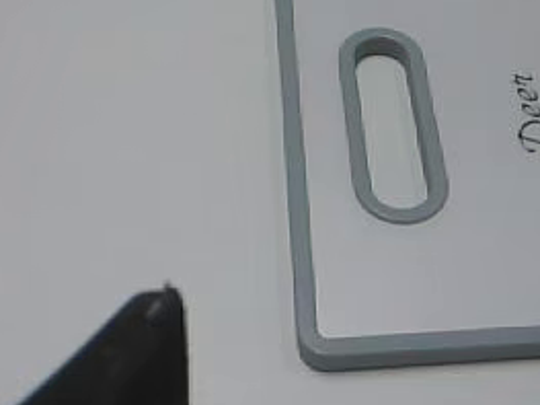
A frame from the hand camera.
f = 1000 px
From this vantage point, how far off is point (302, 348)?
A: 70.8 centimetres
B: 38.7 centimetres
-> B
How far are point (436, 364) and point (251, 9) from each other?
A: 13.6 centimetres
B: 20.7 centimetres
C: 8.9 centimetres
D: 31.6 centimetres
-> B
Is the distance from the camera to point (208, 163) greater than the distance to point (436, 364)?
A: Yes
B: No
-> A
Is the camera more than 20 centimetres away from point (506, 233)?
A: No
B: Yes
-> B
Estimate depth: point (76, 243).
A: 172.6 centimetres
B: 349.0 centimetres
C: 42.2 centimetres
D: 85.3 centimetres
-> C
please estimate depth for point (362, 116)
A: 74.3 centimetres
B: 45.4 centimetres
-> B
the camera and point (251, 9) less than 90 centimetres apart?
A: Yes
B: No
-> A
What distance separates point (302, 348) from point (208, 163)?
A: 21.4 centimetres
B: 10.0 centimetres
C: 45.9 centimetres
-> B
